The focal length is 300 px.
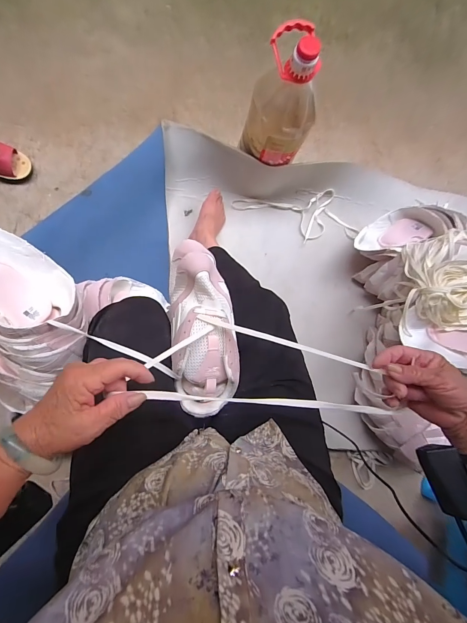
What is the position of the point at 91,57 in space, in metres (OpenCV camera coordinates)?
(-0.425, -0.734, 0.868)

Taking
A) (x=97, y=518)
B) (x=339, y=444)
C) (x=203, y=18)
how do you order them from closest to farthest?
(x=97, y=518) → (x=339, y=444) → (x=203, y=18)

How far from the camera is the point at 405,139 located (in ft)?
3.353

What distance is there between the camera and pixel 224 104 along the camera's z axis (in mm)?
912

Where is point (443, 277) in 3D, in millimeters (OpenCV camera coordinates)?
(430, -65, 684)

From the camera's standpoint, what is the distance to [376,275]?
82.3 cm

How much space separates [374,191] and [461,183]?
32.9cm

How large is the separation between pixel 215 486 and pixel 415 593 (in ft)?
0.545

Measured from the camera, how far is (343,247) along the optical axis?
0.900 m

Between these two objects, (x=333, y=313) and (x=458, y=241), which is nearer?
(x=458, y=241)

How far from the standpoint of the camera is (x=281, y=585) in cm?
19.1

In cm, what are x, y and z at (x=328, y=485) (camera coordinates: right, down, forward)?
(12.6, 24.3, 41.2)

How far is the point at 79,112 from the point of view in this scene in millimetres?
835

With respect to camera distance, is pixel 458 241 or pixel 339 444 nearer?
pixel 458 241

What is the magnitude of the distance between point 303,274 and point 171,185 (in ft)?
1.474

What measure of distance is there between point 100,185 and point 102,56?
46.3cm

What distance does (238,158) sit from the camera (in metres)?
0.801

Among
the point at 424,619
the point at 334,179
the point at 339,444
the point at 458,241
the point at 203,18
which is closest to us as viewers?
the point at 424,619

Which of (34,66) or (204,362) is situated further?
(34,66)

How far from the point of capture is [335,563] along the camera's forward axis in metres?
0.212

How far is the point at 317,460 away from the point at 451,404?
17.7cm

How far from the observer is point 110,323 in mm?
419

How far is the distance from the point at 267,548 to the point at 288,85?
0.724 meters
